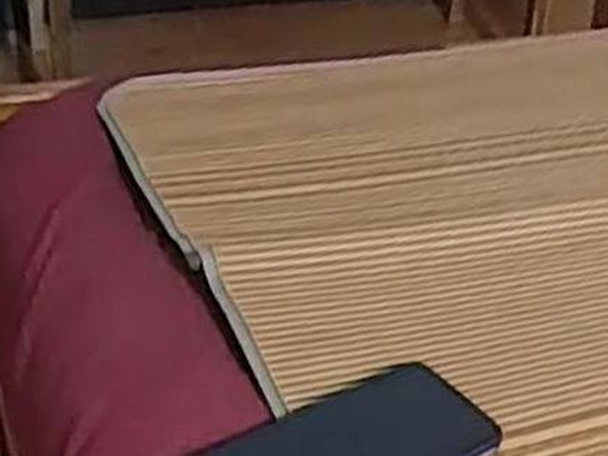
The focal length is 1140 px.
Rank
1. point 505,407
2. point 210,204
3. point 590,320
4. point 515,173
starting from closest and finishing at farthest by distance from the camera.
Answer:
1. point 505,407
2. point 590,320
3. point 210,204
4. point 515,173

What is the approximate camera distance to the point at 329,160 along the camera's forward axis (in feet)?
2.943

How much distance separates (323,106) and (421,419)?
1.287 feet

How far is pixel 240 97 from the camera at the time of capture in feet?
3.167

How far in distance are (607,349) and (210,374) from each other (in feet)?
0.837

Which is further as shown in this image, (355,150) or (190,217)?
(355,150)

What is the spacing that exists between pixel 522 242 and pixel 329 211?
14.3cm

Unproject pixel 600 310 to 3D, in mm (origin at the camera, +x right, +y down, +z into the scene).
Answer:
(199, 56, 761)

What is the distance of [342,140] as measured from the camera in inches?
36.26

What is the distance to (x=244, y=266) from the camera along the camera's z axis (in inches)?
30.51

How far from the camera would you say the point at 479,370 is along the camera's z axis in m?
0.698

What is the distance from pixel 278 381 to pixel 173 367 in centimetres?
6.6

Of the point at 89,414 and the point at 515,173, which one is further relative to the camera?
the point at 515,173

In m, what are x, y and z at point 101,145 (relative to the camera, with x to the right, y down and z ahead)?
(-0.164, -0.067, 0.934)

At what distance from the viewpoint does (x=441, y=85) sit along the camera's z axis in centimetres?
103.6

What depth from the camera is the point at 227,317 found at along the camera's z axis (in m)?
0.718

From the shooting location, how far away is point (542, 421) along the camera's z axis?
0.663m

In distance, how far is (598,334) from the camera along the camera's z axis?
739 millimetres

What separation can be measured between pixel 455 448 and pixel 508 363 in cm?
10.1

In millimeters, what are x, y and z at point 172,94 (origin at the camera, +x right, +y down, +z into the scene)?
(-111, -113, 972)

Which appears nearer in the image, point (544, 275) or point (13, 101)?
point (544, 275)

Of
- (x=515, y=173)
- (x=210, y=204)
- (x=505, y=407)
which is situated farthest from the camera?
(x=515, y=173)

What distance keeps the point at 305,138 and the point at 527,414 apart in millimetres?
339
